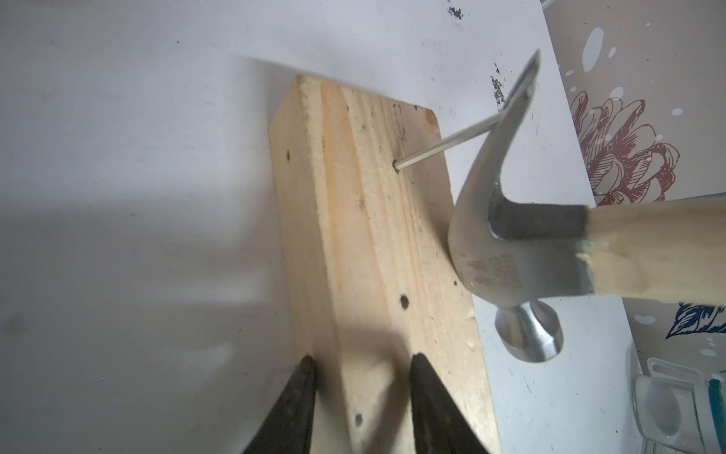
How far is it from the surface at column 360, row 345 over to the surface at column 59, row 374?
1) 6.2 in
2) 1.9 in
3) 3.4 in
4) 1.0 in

3

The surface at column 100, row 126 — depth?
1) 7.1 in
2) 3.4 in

2

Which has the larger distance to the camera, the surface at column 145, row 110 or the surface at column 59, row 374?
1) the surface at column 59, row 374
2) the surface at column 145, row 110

2

